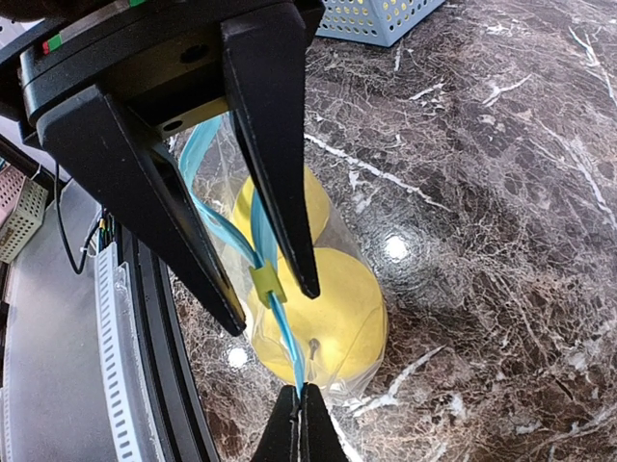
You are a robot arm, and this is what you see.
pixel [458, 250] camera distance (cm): 20.6
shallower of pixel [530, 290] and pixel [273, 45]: pixel [273, 45]
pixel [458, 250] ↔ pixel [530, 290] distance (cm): 5.7
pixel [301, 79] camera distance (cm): 7.1
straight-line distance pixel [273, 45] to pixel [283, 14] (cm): 0.8
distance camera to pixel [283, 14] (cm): 6.3
